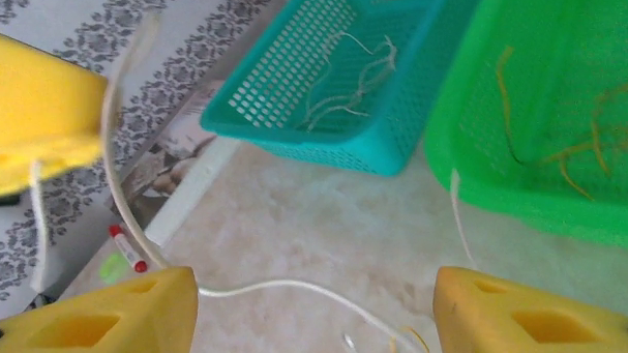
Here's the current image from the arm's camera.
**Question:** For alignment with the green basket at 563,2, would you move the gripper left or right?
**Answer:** right

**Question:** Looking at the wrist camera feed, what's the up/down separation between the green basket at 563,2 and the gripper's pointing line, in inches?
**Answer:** up: 0.6 inches

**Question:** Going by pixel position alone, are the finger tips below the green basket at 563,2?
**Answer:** yes

